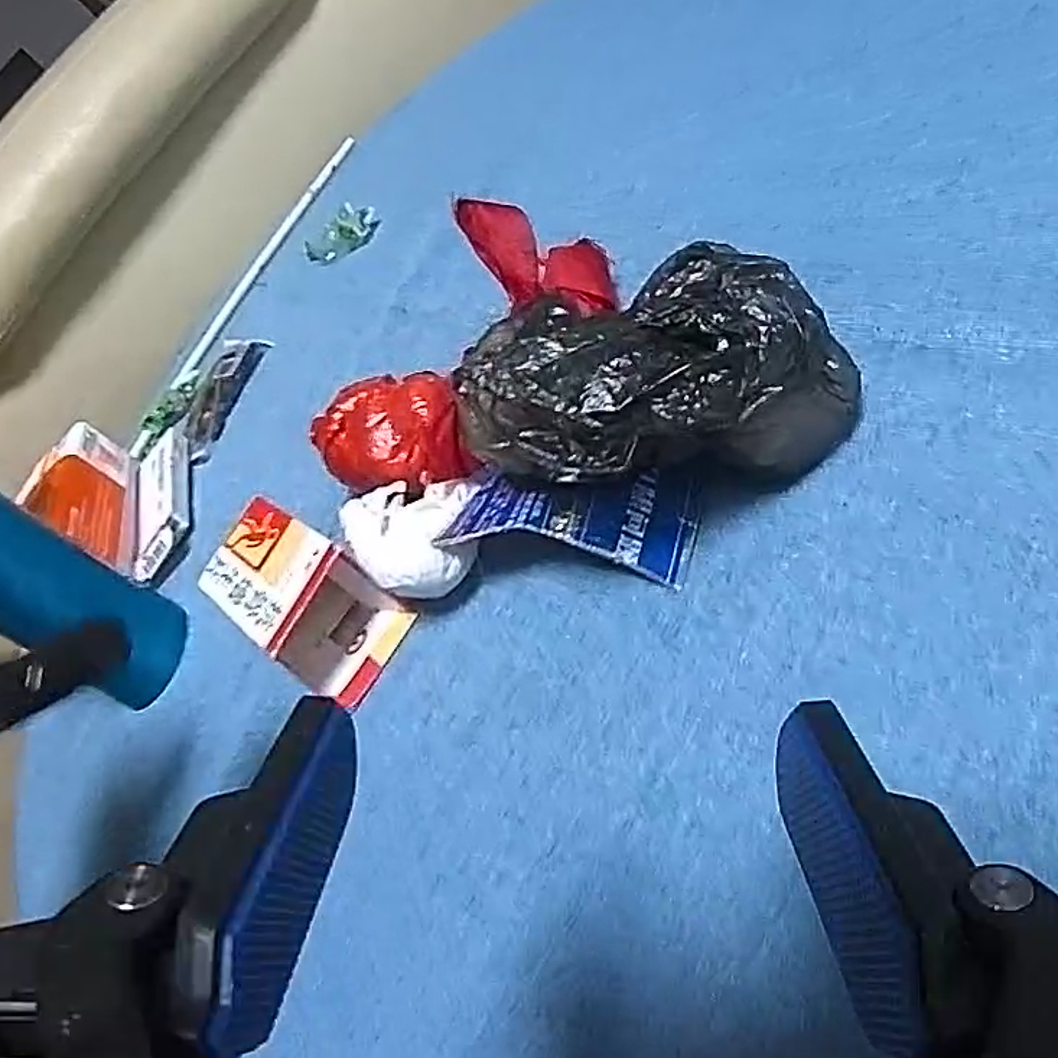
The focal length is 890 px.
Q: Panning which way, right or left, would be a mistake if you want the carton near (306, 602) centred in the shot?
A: right
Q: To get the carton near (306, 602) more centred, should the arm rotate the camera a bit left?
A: yes
